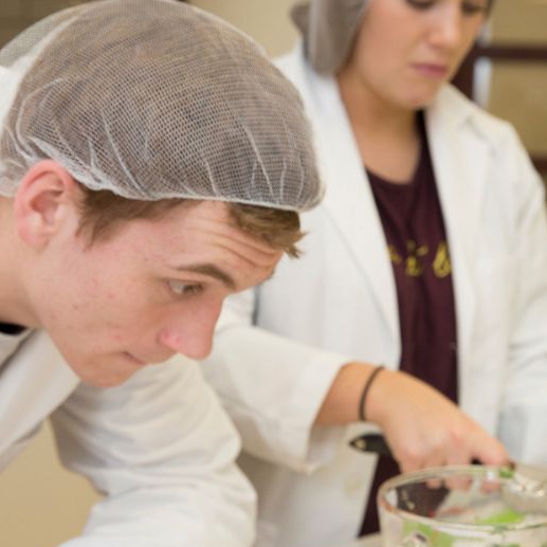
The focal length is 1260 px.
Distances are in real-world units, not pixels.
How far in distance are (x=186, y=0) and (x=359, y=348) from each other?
2526 mm

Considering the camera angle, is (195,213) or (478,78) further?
(478,78)

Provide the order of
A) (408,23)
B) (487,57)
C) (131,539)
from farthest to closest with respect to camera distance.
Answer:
(487,57) → (408,23) → (131,539)

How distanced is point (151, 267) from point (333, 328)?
0.69 metres

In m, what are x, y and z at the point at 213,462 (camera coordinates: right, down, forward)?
(-0.07, 0.21, 1.41)

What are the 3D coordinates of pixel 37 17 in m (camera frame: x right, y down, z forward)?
(-1.05, -1.14, 5.64)

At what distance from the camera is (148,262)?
3.61 ft

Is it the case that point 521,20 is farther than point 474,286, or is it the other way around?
point 521,20

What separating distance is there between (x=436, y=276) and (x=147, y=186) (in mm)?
821

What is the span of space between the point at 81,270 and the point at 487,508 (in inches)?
19.0

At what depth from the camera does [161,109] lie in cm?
107

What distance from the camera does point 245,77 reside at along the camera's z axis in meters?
1.10

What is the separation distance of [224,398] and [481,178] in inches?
21.4

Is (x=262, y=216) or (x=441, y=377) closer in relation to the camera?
(x=262, y=216)

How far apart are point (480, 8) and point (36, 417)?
2.86ft

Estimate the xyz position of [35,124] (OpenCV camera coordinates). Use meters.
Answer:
(-0.21, -0.13, 1.09)

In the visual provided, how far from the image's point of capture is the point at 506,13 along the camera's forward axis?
4.86m

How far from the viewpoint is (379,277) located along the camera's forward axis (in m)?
1.74

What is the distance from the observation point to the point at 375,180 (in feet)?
6.01

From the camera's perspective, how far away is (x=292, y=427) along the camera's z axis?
1.60m

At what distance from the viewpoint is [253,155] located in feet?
3.54

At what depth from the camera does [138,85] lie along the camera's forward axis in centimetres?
107

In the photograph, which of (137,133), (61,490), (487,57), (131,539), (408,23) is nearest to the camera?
(137,133)
